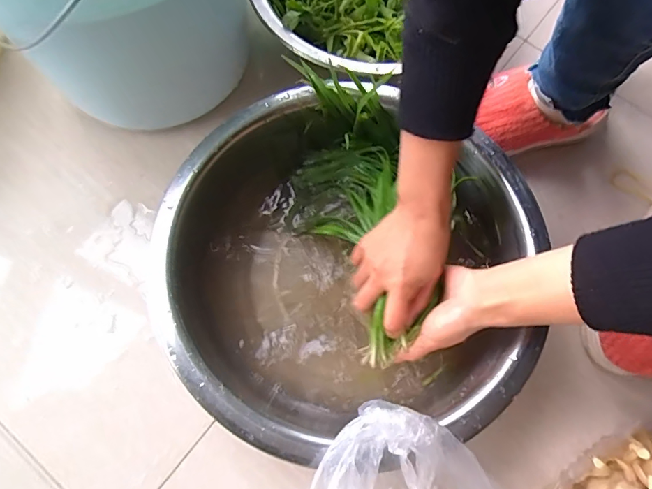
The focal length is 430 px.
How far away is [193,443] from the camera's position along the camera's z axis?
0.441 m

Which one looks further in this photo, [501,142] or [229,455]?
[501,142]

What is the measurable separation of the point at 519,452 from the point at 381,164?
0.342 m

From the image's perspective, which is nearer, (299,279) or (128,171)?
(299,279)

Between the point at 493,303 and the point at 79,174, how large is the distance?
1.635ft

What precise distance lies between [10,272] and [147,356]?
0.185 metres

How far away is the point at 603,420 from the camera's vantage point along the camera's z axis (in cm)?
44.9

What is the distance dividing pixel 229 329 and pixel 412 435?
0.223m

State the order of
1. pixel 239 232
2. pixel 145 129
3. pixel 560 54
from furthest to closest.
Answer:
1. pixel 145 129
2. pixel 239 232
3. pixel 560 54

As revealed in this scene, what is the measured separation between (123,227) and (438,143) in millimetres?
384

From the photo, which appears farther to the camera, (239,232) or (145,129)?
(145,129)

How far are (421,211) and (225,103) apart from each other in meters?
0.318

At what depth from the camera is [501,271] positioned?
35.9 centimetres

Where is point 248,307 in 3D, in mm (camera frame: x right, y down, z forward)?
(-84, 68, 462)

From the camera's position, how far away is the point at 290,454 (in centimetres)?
33.9

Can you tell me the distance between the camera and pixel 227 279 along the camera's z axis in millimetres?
458

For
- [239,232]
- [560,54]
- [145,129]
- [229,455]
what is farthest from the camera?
[145,129]

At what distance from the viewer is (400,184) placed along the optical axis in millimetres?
379

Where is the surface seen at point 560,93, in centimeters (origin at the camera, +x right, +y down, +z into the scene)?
(23.9, -15.4, 43.5)

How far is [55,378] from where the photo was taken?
45.6 cm

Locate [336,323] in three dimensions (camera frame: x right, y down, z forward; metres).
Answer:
(0.011, 0.083, 0.447)

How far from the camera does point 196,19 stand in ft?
1.422

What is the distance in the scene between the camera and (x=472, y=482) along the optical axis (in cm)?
32.0
